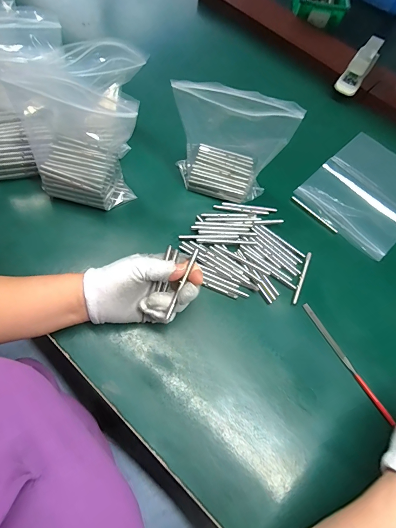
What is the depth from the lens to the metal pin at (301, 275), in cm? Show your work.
Edges: (310, 252), (293, 305)
True size across the view ≈ 7.2 cm
Apparent size = √((310 - 293)² + (305 - 252)²) = 56 px
Focal length ≈ 330 px
Distance = focal length · true size / apparent size = 330 · 7.2 / 56 = 42.4 cm
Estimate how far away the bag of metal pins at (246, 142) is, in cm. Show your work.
Edges: (178, 112), (305, 112)
True size across the view ≈ 16.2 cm
Apparent size = 305 - 178 = 127 px
Distance = focal length · true size / apparent size = 330 · 16.2 / 127 = 42.1 cm
